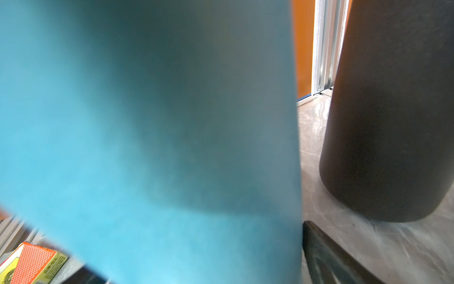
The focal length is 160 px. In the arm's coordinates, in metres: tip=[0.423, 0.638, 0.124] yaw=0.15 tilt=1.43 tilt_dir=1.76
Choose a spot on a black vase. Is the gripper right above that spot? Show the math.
Black vase: pixel (386, 162)
Where the gripper would land: (248, 282)
Gap right in the picture ≈ 0.125 m
Gap up in the picture ≈ 0.043 m
Picture right, in the arm's axes = (cos(yaw), sin(yaw)) = (cos(0.15), sin(0.15)) = (0.989, 0.149)
Picture up, in the arm's axes = (-sin(yaw), cos(yaw)) = (-0.149, 0.989)
Move = gap right * picture right + gap up * picture up = 0.125 * (0.989, 0.149) + 0.043 * (-0.149, 0.989) = (0.117, 0.061) m
Goal = tip + move = (0.423, 0.638) + (0.117, 0.061) = (0.540, 0.699) m
Distance to move = sqrt(0.117^2 + 0.061^2) = 0.132 m
Lined up (within 0.02 m)? 0.132 >= 0.02, so no
